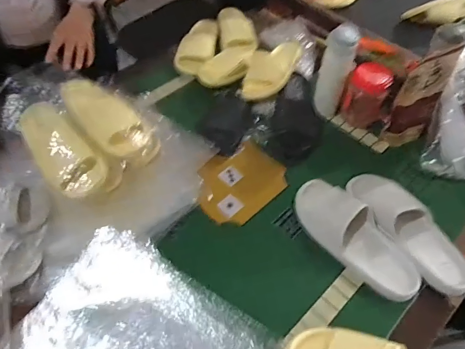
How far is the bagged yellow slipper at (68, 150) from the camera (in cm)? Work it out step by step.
Edge pixels: (23, 112), (96, 192)
Physical span across the line of sight: about 21.3 cm
Span in the image = sqrt((96 - 23)^2 + (192 - 112)^2) = 108 px
Focal length: about 370 px
Depth = focal length * physical span / span in the image = 370 * 21.3 / 108 = 73.0 cm
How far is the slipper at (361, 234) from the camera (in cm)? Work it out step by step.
Edge pixels: (299, 188), (419, 290)
Physical span across the line of sight: about 29.4 cm
Span in the image = sqrt((419 - 299)^2 + (290 - 188)^2) = 157 px
Depth = focal length * physical span / span in the image = 370 * 29.4 / 157 = 69.3 cm
